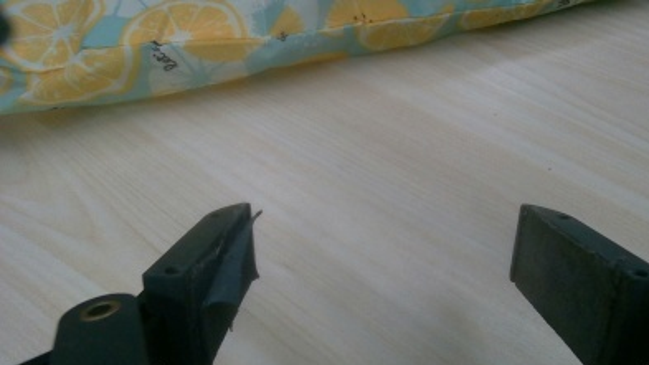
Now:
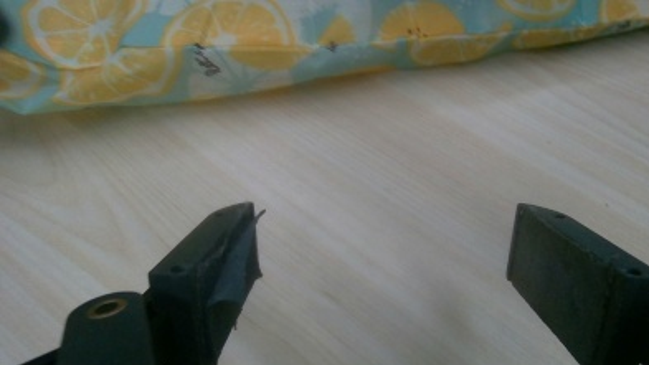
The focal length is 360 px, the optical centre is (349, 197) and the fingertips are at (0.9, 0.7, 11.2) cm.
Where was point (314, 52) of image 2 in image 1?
[266, 42]
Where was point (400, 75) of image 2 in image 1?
[353, 61]
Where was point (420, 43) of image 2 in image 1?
[366, 29]
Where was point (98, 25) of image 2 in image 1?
[61, 30]
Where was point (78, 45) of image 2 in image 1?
[42, 50]
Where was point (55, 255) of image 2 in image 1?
[29, 245]
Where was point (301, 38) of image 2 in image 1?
[253, 31]
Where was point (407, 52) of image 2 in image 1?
[355, 38]
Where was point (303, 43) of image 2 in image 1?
[254, 35]
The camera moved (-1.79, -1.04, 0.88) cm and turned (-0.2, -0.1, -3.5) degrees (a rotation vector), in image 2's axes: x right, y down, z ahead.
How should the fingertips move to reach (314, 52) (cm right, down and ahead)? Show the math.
Match in image 1: (266, 42)
Lens distortion: small
Without the rotation = (266, 42) rotated by (0.2, 0.1, 3.5) degrees = (276, 36)
Parallax in x = 276 − 314 = -38 px
Pixels from centre = 276 − 349 = -73 px
Depth = (focal length × move right − pixels from centre × move ahead) ÷ parallax = (360 × (-1.79) − (-73) × 0.88) ÷ (-38) = (-644.4 − (-64.24)) ÷ (-38) = -580.16 ÷ (-38) = 15.3 cm
Right of the camera = (x − centre x) × depth ÷ focal length = (314 − 349) × 15.3 ÷ 360 = -1.5 cm
Down from the camera = (y − centre y) × depth ÷ focal length = (52 − 197) × 15.3 ÷ 360 = -6.2 cm
From the fingertips = (right, down, depth) − fingertips = (-1.5, -6.2, 15.3) − (0.9, 0.7, 11.2) = (-2.4, -6.9, 4.1) cm
Between the fingers? no
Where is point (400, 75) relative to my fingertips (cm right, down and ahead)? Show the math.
Match in image 1: (353, 61)
Lens distortion: small
Without the rotation = (353, 61) rotated by (0.2, 0.1, 3.5) degrees = (362, 60)
Parallax in x = 362 − 400 = -38 px
Pixels from centre = 362 − 349 = 13 px
Depth = (focal length × move right − pixels from centre × move ahead) ÷ parallax = (360 × (-1.79) − 13 × 0.88) ÷ (-38) = (-644.4 − 11.44) ÷ (-38) = -655.84 ÷ (-38) = 17.3 cm
Right of the camera = (x − centre x) × depth ÷ focal length = (400 − 349) × 17.3 ÷ 360 = 2.5 cm
Down from the camera = (y − centre y) × depth ÷ focal length = (75 − 197) × 17.3 ÷ 360 = -5.9 cm
From the fingertips = (right, down, depth) − fingertips = (2.5, -5.9, 17.3) − (0.9, 0.7, 11.2) = (1.6, -6.6, 6.1) cm
Between the fingers? no
